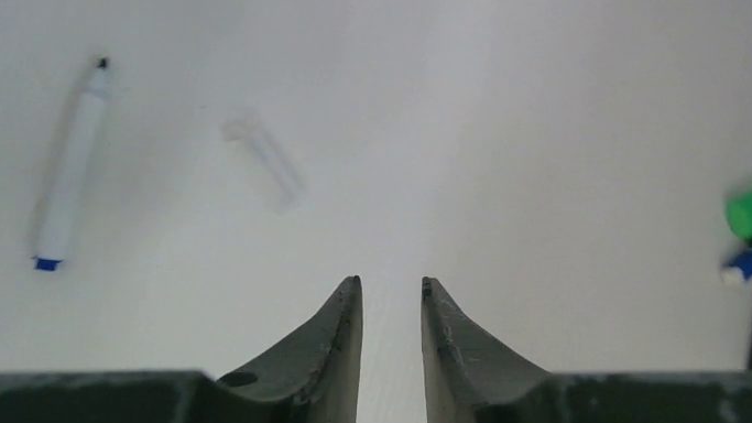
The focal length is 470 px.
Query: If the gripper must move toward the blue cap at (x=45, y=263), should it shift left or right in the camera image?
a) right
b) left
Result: b
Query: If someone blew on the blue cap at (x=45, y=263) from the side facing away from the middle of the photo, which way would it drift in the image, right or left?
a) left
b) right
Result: b
